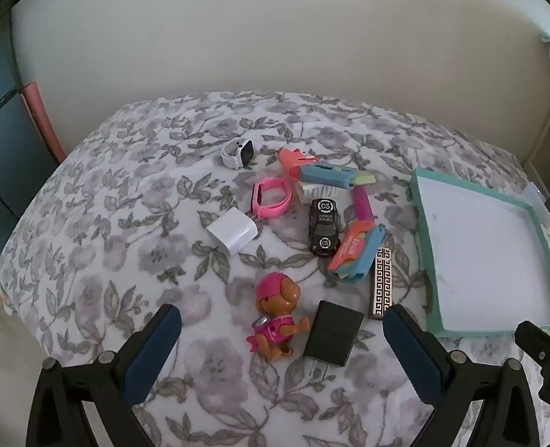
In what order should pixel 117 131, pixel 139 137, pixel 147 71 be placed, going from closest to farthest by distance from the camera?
pixel 139 137 → pixel 117 131 → pixel 147 71

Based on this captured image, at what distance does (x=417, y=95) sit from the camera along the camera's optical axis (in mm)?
451

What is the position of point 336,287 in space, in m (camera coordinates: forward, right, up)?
(0.232, 0.063, -0.066)

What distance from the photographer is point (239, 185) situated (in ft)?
1.086

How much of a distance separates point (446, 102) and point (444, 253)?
45.4cm

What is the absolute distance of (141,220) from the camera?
30.4 cm

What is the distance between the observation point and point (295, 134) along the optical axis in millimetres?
406

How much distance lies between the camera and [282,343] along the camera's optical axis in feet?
0.621

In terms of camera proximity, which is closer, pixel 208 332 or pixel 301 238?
pixel 208 332

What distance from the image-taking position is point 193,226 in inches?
11.48

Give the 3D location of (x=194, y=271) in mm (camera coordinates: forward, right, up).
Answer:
(252, -91, -53)

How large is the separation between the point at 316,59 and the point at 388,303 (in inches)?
21.67

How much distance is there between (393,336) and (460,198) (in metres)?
0.328

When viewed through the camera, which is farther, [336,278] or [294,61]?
[294,61]

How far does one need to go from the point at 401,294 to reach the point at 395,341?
155mm

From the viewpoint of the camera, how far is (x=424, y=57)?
37.6 cm

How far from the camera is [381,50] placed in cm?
40.6

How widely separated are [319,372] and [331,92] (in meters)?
0.588

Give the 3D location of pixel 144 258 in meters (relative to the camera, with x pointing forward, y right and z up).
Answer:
(0.265, -0.165, -0.042)

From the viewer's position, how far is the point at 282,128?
416 mm

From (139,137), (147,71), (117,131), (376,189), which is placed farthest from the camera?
(147,71)

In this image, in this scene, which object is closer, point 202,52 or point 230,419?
point 230,419

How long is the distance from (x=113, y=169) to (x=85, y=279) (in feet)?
0.817
